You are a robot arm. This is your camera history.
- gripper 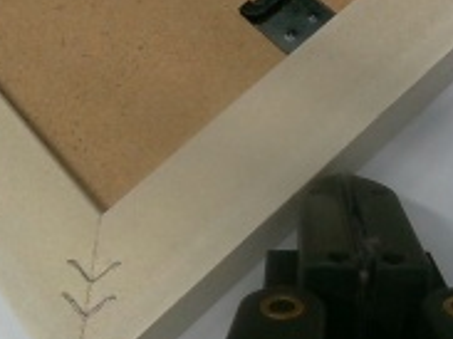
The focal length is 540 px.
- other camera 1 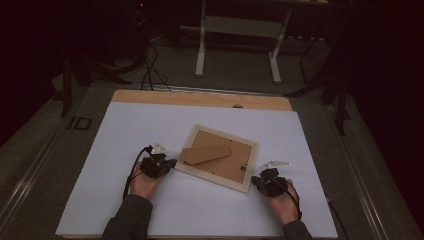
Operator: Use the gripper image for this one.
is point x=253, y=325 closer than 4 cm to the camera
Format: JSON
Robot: {"result": false}
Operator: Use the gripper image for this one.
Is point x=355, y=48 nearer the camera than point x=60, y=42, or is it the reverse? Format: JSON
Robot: {"result": "point x=355, y=48"}
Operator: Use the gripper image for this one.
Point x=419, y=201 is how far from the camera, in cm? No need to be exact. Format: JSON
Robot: {"result_cm": 12}
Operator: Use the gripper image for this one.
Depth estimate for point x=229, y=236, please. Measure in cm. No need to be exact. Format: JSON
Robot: {"result_cm": 10}
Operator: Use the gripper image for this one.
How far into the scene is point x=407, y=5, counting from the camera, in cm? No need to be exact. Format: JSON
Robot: {"result_cm": 12}
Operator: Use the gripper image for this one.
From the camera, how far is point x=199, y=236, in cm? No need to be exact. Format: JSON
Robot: {"result_cm": 11}
